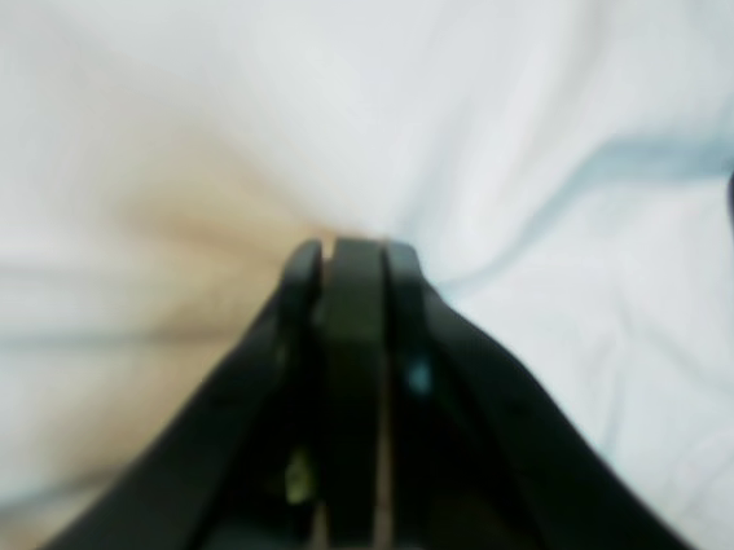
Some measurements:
**Can you tell how far the spot at (394, 22) is from the camera in centimetres? No need to be exact.**
16 cm

**Depth reading at the spot at (260, 403) in centimetres? No need to be exact.**
8 cm

**What's the camera's distance to the spot at (572, 84) in centimetres? No need to be exact.**
16 cm

**what's the real distance the spot at (493, 256) to the spot at (394, 22)
I need it in centimetres. No need to be exact.**
5 cm

